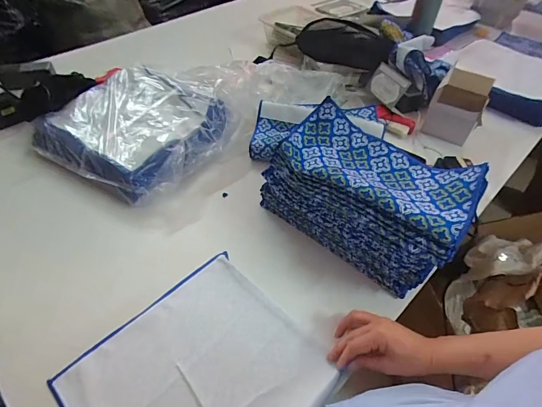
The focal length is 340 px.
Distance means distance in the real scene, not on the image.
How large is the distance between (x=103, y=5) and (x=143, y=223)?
75.61 inches

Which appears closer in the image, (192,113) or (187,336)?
(187,336)

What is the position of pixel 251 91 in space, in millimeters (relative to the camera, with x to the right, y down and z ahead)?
(-51, -289, 887)

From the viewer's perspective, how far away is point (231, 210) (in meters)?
0.683

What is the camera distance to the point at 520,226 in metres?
1.211

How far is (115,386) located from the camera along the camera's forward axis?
0.440m

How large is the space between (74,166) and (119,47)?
2.491 ft

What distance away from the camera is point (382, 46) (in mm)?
1057

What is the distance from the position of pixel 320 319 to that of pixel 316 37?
0.844 m

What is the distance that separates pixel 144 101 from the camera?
0.806 meters

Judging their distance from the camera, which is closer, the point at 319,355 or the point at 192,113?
the point at 319,355

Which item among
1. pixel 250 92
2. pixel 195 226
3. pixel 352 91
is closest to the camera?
pixel 195 226

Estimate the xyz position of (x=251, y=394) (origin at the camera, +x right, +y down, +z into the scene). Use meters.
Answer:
(-0.025, 0.249, 0.449)

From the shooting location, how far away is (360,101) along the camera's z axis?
0.993m

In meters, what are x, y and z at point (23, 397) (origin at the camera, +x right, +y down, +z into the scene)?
(-0.316, 0.247, 0.438)

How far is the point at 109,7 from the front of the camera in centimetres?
202.0

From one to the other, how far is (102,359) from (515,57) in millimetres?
1451

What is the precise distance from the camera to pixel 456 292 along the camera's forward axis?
3.526 ft

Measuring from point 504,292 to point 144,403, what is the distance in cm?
96.1

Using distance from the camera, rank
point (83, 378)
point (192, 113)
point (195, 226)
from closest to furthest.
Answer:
point (83, 378) < point (195, 226) < point (192, 113)

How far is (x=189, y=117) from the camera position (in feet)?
2.568

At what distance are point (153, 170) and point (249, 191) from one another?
19.0 centimetres

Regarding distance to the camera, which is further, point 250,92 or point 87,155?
point 250,92
